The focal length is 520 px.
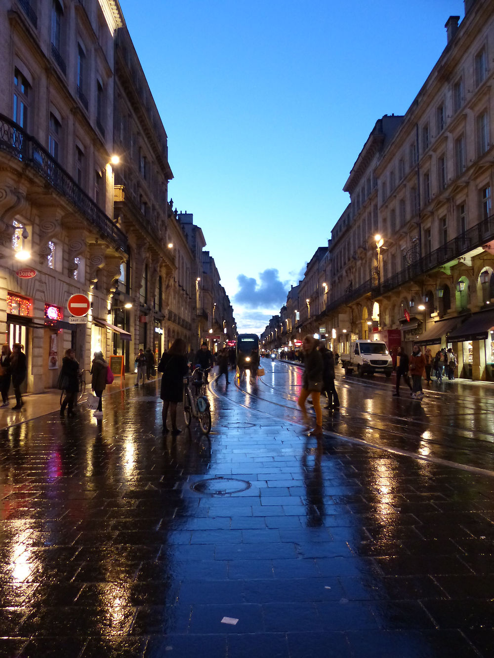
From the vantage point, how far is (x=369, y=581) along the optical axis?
3320mm

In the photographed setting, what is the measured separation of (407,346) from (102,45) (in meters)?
27.5

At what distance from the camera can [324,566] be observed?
356 centimetres

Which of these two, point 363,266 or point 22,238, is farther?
point 363,266

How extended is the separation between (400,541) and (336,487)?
162cm

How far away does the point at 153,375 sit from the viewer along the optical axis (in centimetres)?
3284

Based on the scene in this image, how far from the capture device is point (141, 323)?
1459 inches

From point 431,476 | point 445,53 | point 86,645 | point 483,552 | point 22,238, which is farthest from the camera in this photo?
point 445,53

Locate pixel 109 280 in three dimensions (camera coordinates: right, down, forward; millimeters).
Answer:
(-7225, -2568, 27500)

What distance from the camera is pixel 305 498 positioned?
521 centimetres

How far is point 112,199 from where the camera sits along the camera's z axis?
93.8 ft

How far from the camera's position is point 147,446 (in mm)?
8406

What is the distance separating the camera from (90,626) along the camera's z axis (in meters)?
2.80

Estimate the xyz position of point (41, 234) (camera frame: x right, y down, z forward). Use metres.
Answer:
(-7.19, -3.32, 18.34)

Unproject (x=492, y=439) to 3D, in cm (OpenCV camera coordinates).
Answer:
(419, 189, 893)

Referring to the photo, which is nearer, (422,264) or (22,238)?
(22,238)

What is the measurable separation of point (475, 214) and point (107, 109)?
65.5 feet

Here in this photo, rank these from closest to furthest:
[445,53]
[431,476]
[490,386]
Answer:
1. [431,476]
2. [490,386]
3. [445,53]

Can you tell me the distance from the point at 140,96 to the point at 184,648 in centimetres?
3854

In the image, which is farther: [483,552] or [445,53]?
[445,53]

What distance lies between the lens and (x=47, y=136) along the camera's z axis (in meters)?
19.4

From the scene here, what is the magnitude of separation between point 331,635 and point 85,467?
16.0 feet

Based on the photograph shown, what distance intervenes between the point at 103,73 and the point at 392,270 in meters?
25.8
